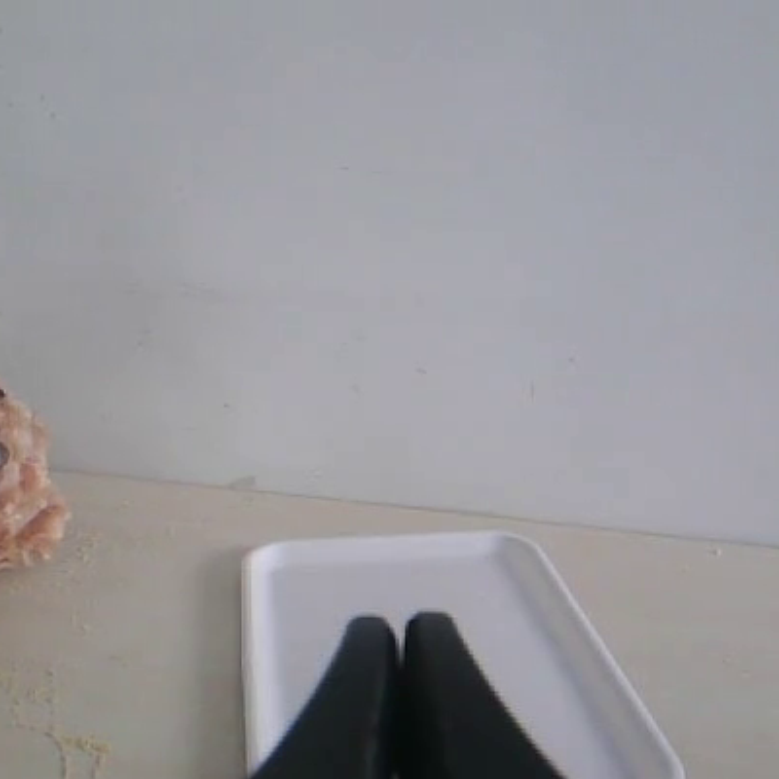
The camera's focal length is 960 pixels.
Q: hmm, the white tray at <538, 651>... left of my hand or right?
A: right
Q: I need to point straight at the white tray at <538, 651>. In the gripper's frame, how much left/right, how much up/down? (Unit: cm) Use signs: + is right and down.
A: [8.0, 23.9]
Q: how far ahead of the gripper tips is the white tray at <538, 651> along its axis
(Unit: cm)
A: 36.6
